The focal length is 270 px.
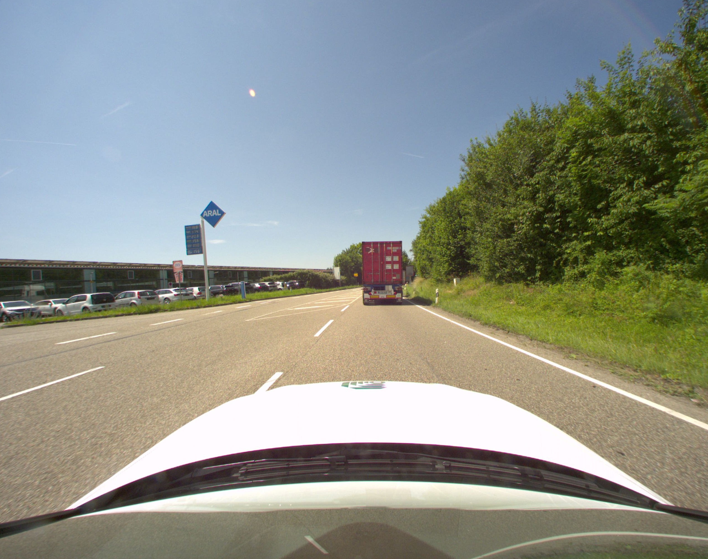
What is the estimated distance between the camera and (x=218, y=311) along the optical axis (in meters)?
15.7

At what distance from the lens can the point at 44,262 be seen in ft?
86.0

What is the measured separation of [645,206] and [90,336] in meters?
17.1

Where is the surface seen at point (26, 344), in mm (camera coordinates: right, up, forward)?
(-9510, -1869, 8065)

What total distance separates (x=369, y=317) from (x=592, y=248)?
8.77 metres

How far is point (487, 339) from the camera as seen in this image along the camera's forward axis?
22.1 ft

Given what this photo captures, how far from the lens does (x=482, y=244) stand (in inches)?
646

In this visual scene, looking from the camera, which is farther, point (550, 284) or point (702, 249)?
point (550, 284)

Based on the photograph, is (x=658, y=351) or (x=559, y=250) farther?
(x=559, y=250)

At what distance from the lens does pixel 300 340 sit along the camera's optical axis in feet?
23.3

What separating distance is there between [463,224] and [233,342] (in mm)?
17949

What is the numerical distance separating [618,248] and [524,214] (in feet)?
11.3

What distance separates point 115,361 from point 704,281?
533 inches

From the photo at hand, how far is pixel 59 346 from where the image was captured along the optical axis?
7.48 metres

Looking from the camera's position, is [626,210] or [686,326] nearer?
[686,326]

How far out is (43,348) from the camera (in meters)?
7.33

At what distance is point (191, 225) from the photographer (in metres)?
21.4

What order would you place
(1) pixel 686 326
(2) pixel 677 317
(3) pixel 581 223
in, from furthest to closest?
(3) pixel 581 223 → (2) pixel 677 317 → (1) pixel 686 326

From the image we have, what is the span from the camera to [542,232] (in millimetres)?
11331

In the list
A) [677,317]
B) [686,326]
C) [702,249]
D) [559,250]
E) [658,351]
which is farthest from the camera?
[559,250]

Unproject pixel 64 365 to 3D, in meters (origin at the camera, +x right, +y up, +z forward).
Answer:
(-5.78, -1.70, 5.54)

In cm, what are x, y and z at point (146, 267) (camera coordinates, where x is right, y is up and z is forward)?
(-2827, 155, 3754)

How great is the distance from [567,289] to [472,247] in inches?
369
